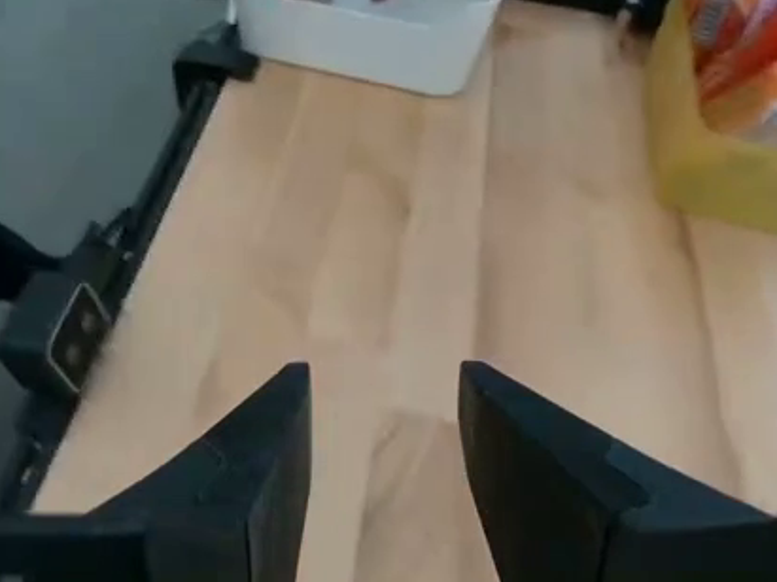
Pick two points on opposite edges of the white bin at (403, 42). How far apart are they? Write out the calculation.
Actual size ≈ 18.9 cm
Opposite edges: (237, 16), (494, 16)
Size in pixels = 494 − 237 = 257 px
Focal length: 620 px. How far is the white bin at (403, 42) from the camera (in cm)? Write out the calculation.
Distance = focal length × actual size ÷ size in pixels = 620 × 18.9 ÷ 257 = 45.6 cm
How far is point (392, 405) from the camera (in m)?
0.317
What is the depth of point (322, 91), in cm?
45.6
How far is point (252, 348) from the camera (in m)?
0.330
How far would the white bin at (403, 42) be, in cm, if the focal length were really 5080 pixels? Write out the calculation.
Distance = focal length × actual size ÷ size in pixels = 5080 × 18.9 ÷ 257 = 373.6 cm
